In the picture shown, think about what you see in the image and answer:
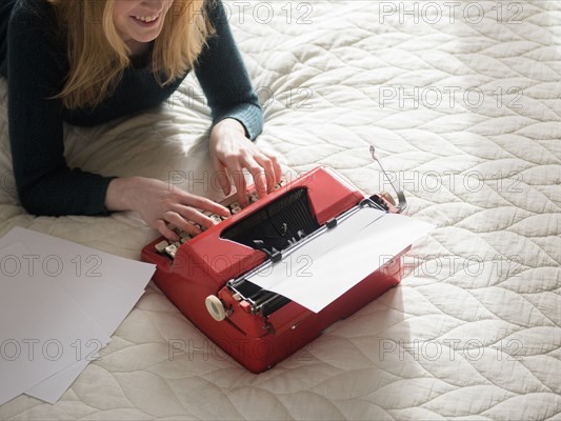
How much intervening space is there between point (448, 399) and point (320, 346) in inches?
7.8

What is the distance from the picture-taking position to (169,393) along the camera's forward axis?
1.13 metres

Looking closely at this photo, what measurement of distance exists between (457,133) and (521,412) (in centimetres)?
55

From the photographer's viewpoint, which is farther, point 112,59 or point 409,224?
point 112,59

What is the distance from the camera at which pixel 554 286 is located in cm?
124

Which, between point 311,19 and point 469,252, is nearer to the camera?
point 469,252

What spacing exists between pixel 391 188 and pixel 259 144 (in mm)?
274

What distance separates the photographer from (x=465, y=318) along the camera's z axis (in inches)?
47.0

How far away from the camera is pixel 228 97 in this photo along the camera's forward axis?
1525mm

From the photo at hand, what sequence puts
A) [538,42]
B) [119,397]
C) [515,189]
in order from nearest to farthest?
[119,397]
[515,189]
[538,42]

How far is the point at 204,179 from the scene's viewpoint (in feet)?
4.65

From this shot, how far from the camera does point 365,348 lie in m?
1.15

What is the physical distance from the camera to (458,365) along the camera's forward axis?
1134mm

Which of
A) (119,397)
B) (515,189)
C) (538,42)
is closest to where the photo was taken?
(119,397)

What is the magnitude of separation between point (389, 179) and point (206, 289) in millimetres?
339

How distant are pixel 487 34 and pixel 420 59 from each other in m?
0.16

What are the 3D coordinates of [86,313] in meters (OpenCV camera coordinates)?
(-0.30, 0.16, 1.22)

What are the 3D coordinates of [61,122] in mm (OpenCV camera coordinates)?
(-384, -154, 1390)

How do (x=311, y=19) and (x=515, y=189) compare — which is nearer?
(x=515, y=189)

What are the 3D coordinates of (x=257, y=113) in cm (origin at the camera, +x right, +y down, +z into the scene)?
(-4, -19, 153)

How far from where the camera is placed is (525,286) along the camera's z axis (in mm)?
1231

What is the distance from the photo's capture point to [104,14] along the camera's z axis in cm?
125

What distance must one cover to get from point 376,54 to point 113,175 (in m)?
0.59
